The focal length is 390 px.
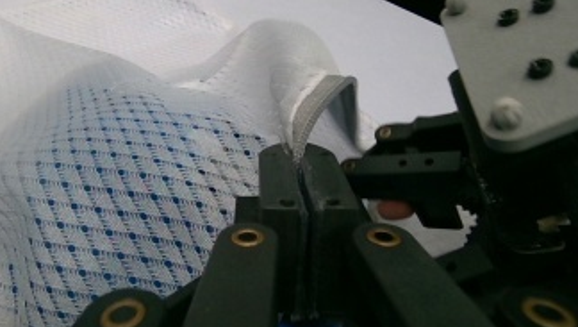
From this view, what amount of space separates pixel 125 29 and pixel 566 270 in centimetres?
31.0

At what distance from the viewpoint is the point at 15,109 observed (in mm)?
217

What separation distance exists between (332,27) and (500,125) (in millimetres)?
304

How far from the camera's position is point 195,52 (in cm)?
29.4

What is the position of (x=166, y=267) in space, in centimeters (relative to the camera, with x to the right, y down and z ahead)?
(-4.3, 3.6, 13.4)

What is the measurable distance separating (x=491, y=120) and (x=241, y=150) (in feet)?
0.279

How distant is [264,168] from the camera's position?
10.2 cm

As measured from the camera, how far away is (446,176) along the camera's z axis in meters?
0.138

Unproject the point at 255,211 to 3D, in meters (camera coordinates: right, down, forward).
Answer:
(-0.008, 0.011, 0.091)

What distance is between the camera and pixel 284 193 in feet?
0.286

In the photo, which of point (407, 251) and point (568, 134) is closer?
point (407, 251)

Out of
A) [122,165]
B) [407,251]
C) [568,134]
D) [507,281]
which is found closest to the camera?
[407,251]

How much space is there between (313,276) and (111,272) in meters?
0.085

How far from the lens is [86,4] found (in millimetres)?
310

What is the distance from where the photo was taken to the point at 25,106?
0.221m

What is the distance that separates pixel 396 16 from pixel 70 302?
1.288 feet

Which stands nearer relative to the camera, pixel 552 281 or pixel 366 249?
pixel 366 249

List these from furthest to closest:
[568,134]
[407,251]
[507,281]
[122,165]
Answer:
[122,165], [507,281], [568,134], [407,251]

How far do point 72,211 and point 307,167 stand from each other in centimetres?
8.9

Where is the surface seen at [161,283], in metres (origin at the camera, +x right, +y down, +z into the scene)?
(-0.045, 0.042, 0.134)

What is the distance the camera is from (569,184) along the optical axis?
0.317 feet

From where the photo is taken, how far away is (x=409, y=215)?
0.586 ft
